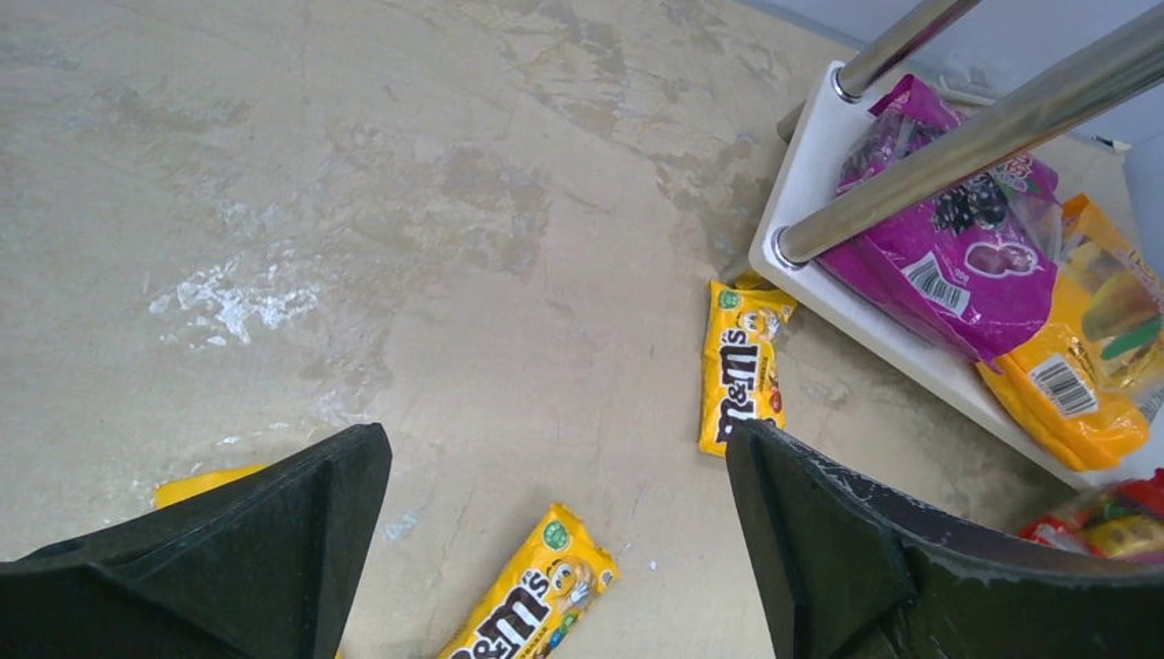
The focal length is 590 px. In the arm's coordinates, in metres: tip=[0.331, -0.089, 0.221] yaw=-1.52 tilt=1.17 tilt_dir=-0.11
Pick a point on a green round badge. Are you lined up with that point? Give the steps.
Green round badge: pixel (555, 536)
Going straight down, the gripper lands at: (442, 483)
Error right in the image: about 0.060 m
Error up in the image: about -0.028 m
Image right, in the arm's axes = (cos(yaw), sin(yaw)) = (cos(-1.52), sin(-1.52)) = (0.051, -0.999)
Image up, in the arm's axes = (-sin(yaw), cos(yaw)) = (0.999, 0.051)
Move = error right * image right + error up * image up = 0.060 * (0.051, -0.999) + (-0.028) * (0.999, 0.051) = (-0.025, -0.061) m
Goal = tip + move = (0.331, -0.089) + (-0.025, -0.061) = (0.306, -0.150) m
Length of the move = sqrt((-0.025)^2 + (-0.061)^2) = 0.066 m
Lined up (within 0.02 m)? 0.066 >= 0.02, so no
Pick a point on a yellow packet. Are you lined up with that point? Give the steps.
Yellow packet: pixel (750, 315)
Going straight down, the gripper lands at: (442, 483)
Error right in the image: about 0.191 m
Error up in the image: about 0.114 m
Image right, in the arm's axes = (cos(yaw), sin(yaw)) = (cos(-1.52), sin(-1.52)) = (0.051, -0.999)
Image up, in the arm's axes = (-sin(yaw), cos(yaw)) = (0.999, 0.051)
Move = error right * image right + error up * image up = 0.191 * (0.051, -0.999) + 0.114 * (0.999, 0.051) = (0.124, -0.185) m
Goal = tip + move = (0.331, -0.089) + (0.124, -0.185) = (0.455, -0.274) m
Length of the move = sqrt(0.124^2 + (-0.185)^2) = 0.223 m
Lined up (within 0.02 m)? 0.223 >= 0.02, so no
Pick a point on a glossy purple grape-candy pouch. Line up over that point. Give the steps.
Glossy purple grape-candy pouch: pixel (951, 267)
Going straight down, the gripper lands at: (442, 483)
Error right in the image: about 0.286 m
Error up in the image: about 0.133 m
Image right, in the arm's axes = (cos(yaw), sin(yaw)) = (cos(-1.52), sin(-1.52)) = (0.051, -0.999)
Image up, in the arm's axes = (-sin(yaw), cos(yaw)) = (0.999, 0.051)
Move = error right * image right + error up * image up = 0.286 * (0.051, -0.999) + 0.133 * (0.999, 0.051) = (0.147, -0.279) m
Goal = tip + move = (0.331, -0.089) + (0.147, -0.279) = (0.478, -0.368) m
Length of the move = sqrt(0.147^2 + (-0.279)^2) = 0.315 m
Lined up already (within 0.02 m)? 0.315 >= 0.02, so no
